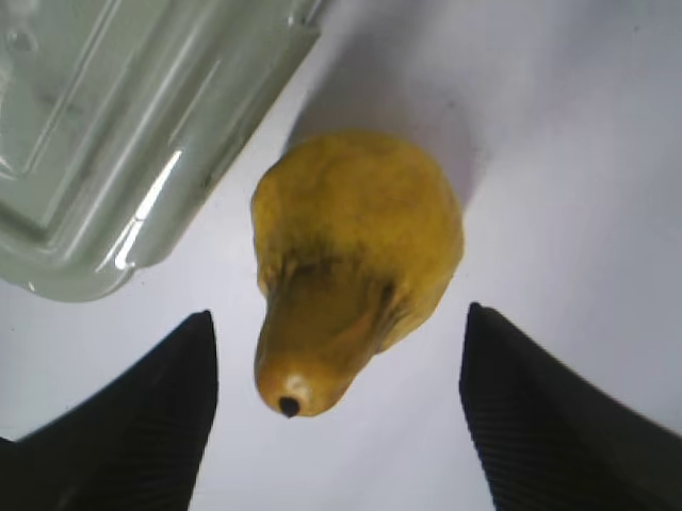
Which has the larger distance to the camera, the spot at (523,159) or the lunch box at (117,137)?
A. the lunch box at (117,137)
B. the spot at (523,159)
B
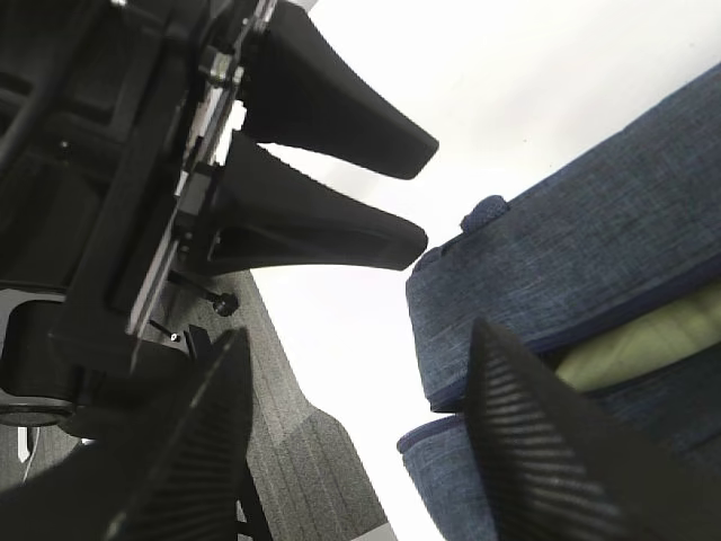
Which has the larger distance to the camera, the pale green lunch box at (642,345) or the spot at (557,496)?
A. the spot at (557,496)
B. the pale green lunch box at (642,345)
B
